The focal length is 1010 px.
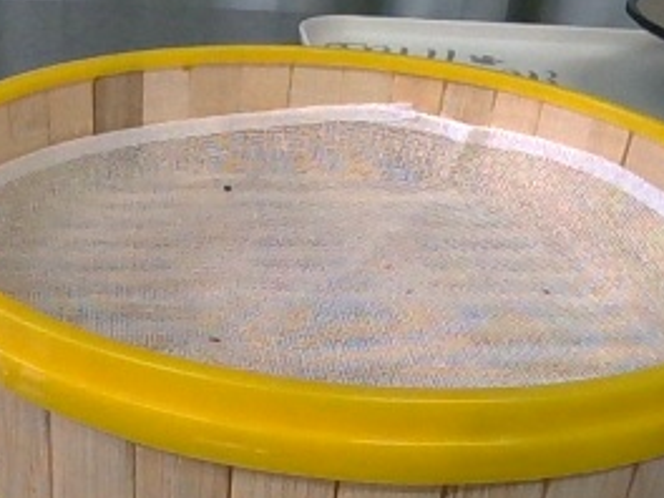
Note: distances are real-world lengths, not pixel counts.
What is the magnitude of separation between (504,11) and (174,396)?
66.3 cm

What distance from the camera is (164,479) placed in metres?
0.17

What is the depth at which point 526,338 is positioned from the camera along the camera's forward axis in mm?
267

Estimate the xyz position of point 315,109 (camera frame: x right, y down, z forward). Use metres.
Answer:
(-0.007, -0.048, 0.362)

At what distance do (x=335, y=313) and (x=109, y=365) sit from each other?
0.11 m

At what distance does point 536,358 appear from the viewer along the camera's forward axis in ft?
0.84

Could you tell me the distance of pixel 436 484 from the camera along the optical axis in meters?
0.16

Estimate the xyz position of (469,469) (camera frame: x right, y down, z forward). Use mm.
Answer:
(22, 36, 163)

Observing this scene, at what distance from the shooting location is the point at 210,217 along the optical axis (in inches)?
12.53

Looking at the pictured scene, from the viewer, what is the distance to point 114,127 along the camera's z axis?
0.33m

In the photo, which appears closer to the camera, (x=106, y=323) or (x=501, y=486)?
(x=501, y=486)

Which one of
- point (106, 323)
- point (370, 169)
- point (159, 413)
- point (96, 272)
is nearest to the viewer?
point (159, 413)

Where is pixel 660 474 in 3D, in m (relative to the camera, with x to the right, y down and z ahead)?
(0.058, 0.041, 0.184)

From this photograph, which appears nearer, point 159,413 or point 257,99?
point 159,413

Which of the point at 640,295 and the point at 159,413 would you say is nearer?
the point at 159,413

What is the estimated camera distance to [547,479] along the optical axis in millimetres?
169

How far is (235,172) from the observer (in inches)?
13.56

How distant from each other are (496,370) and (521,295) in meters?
0.05

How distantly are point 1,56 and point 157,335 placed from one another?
1.300 feet

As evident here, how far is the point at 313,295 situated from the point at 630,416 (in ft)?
0.39

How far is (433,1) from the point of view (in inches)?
29.74

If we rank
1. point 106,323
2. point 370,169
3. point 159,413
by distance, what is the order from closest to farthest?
point 159,413 < point 106,323 < point 370,169

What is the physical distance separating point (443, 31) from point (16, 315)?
559 millimetres
